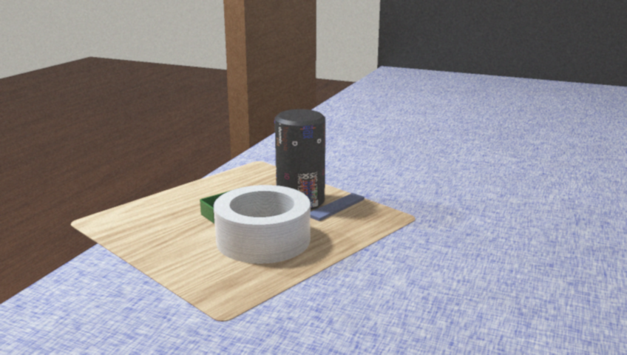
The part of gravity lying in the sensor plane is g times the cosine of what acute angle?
Around 22°.

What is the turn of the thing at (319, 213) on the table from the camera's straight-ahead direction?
Around 42°.

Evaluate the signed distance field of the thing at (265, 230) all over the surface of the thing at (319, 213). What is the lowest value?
Around 2.8cm.

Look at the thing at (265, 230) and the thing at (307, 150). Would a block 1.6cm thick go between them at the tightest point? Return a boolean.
True

